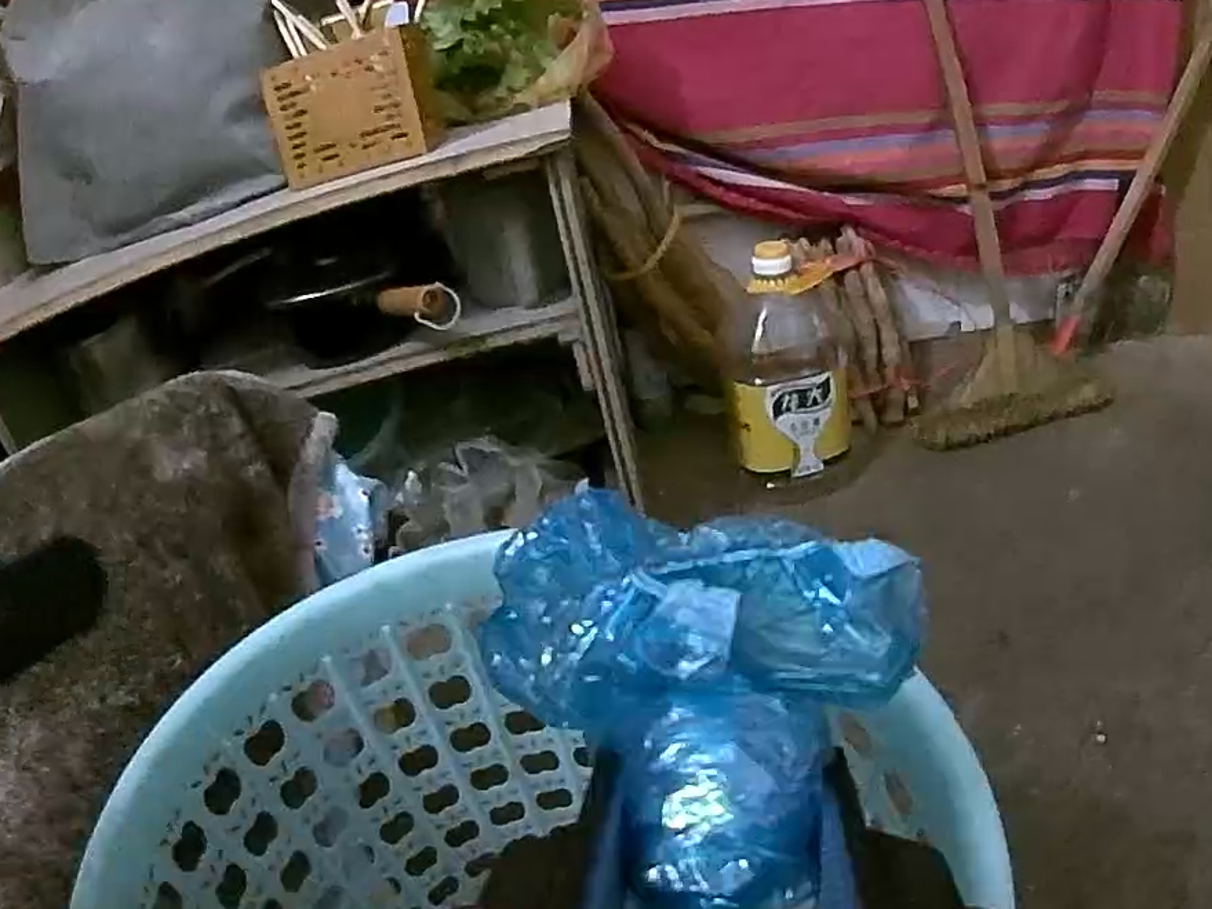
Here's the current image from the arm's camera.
Based on the photo, the length of the bottle at (783,370) is estimated at 0.306 m.
Between the light blue basket and the grey cloth at (202,582), the one lying at greater depth is the grey cloth.
The width across the bottle at (783,370) works out to 0.141 m.
Out of the blue plastic bag at (699,650) and the bottle at (783,370), the one further from the camera is the bottle.
